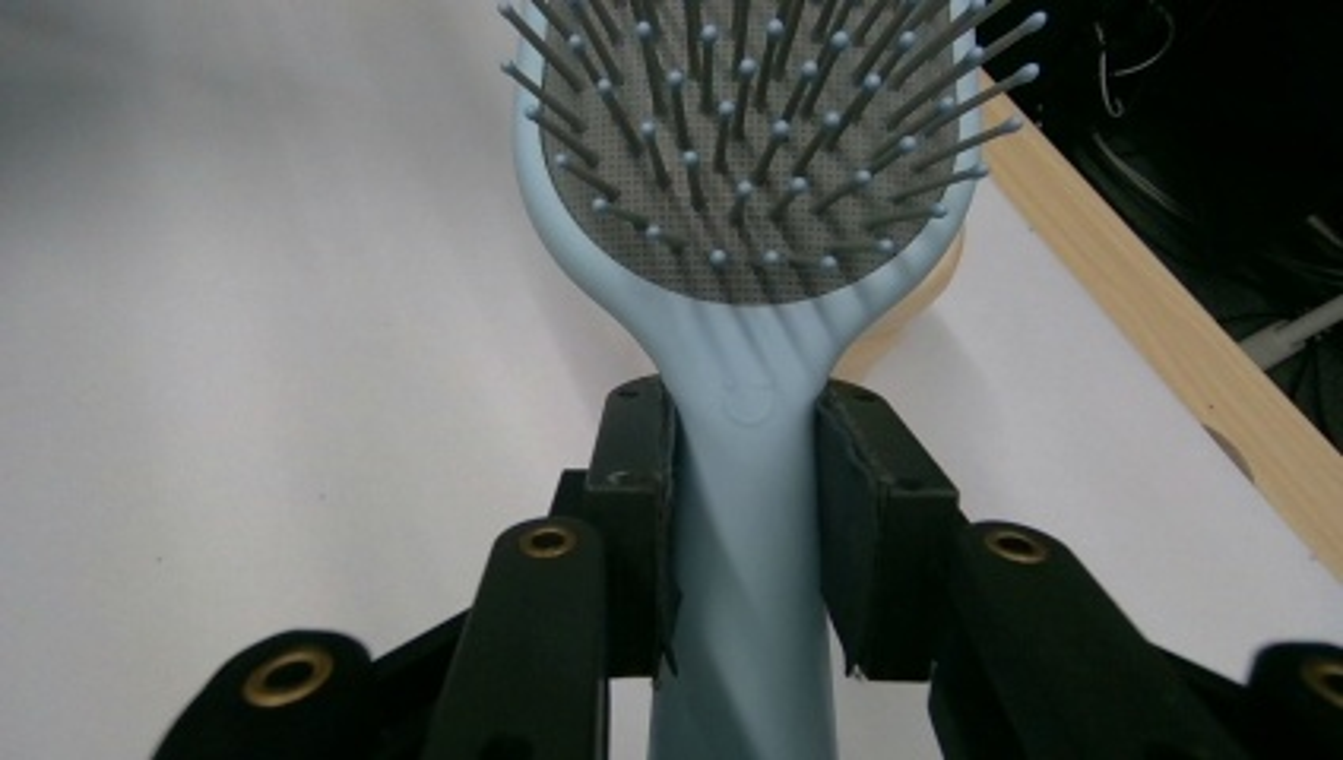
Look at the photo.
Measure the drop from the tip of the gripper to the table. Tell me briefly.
The fingertips are 151 mm off the table.

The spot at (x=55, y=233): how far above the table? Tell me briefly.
Relative to the table, the height of the spot at (x=55, y=233) is 0 mm.

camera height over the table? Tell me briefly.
The lens's height over the table is 250 mm.

